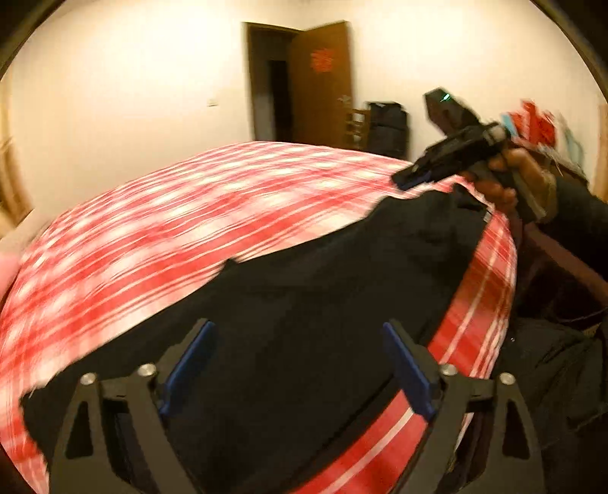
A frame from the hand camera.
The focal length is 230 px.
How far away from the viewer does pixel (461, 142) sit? It's 18.1 cm away.
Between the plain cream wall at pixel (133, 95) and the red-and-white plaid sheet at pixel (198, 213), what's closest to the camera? That's the red-and-white plaid sheet.
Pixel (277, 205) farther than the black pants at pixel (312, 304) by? I'd say 22.9 cm.
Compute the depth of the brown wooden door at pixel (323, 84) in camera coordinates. I'd say 216.5 cm.
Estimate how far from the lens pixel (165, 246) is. Somewhere near 36.8 cm.
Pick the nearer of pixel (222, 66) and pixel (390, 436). Looks like pixel (390, 436).
